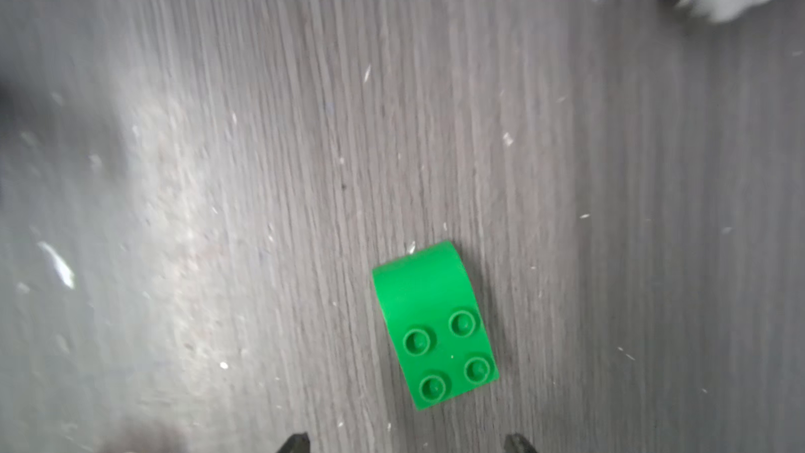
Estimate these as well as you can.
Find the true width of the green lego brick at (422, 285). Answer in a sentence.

From the image, the width of the green lego brick at (422, 285) is estimated at 0.031 m.

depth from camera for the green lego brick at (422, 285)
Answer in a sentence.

Along the camera's viewing axis, the green lego brick at (422, 285) is 0.114 m out.

